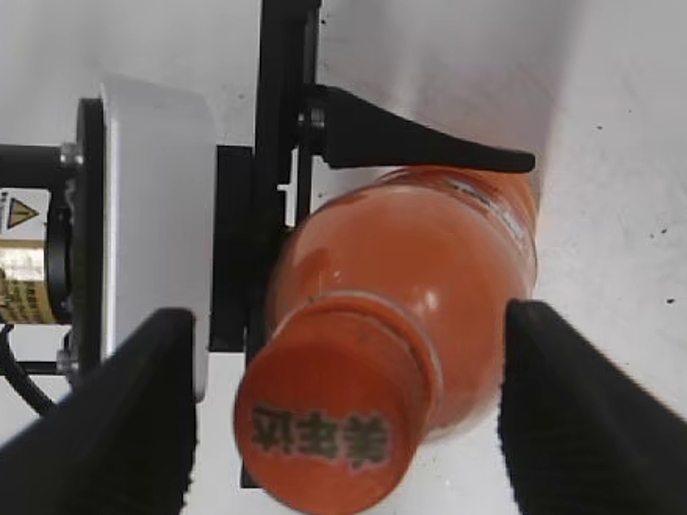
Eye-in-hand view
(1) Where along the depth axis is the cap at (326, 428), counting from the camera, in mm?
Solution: 114 millimetres
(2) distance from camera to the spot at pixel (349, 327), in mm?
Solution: 120 millimetres
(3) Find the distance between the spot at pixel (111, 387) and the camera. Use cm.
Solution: 9.4 centimetres
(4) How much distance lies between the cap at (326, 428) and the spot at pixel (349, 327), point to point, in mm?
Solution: 15 millimetres
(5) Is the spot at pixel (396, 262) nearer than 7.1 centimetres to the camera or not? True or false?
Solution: False
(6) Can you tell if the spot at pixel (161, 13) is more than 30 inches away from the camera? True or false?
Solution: False
